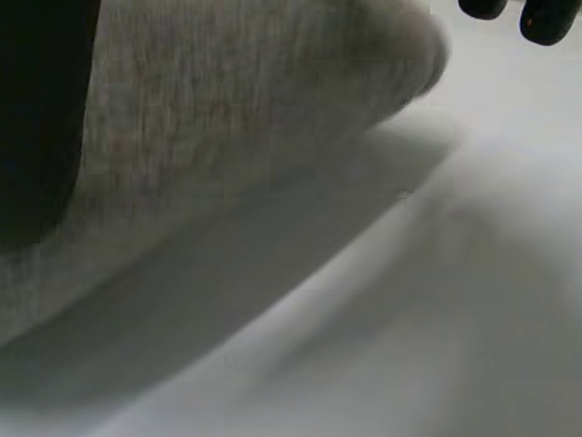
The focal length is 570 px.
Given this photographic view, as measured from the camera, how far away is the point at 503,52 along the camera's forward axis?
41.8cm

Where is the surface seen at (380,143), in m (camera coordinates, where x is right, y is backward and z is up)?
(0.047, -0.291, 0.039)

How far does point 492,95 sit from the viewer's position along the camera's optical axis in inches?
13.48

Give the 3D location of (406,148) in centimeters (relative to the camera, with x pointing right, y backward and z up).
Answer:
(5.9, -28.7, 3.6)

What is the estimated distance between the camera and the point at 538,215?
0.235 metres

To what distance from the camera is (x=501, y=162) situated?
27.1 cm

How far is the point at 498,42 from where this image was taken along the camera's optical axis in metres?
0.440

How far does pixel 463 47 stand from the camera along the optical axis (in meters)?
0.426

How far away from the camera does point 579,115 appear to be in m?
0.319

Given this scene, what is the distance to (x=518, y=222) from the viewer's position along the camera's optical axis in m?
0.230

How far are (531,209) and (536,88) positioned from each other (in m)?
0.153

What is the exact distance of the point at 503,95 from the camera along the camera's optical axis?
342 millimetres

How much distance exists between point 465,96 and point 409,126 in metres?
0.060

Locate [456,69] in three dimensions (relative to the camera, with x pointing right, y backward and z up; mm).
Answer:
(115, -383, 104)
